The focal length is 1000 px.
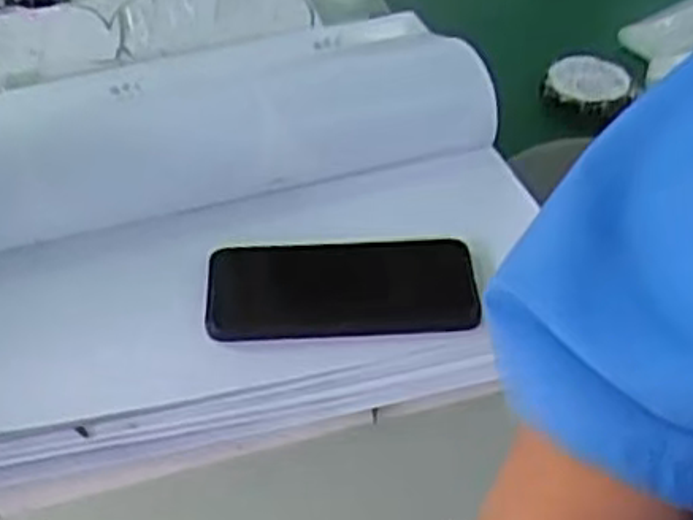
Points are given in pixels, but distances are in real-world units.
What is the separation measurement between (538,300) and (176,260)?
35.4 cm

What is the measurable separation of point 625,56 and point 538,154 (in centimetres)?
84.8

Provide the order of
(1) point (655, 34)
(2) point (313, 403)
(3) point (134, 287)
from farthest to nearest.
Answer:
(1) point (655, 34), (3) point (134, 287), (2) point (313, 403)

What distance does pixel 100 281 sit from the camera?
64.6 cm

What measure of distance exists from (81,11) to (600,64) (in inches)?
57.42

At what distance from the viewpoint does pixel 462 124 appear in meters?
0.731

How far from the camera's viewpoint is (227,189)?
69.4 centimetres

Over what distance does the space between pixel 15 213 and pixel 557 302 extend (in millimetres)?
435

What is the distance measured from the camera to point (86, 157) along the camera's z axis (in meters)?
0.702

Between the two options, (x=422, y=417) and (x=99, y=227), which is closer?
(x=422, y=417)

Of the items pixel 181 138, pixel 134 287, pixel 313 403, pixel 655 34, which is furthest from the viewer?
pixel 655 34

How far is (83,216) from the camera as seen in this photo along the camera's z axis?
68.0 cm

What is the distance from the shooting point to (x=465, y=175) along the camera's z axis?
0.724 m

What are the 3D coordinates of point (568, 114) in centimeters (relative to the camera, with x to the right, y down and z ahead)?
(42.9, -28.0, 195.4)

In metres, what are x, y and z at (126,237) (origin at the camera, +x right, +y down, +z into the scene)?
(-0.149, -0.015, 0.677)

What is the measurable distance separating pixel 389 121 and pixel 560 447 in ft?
1.329

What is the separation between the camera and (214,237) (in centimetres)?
66.3

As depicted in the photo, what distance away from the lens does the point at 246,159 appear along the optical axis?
703 millimetres

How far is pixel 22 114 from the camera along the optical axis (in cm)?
73.3

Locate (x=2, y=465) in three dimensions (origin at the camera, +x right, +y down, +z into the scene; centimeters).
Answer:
(-17.8, 10.6, 51.4)

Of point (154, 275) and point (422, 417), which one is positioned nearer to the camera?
point (422, 417)

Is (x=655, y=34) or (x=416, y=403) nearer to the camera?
(x=416, y=403)

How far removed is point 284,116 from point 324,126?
0.095ft
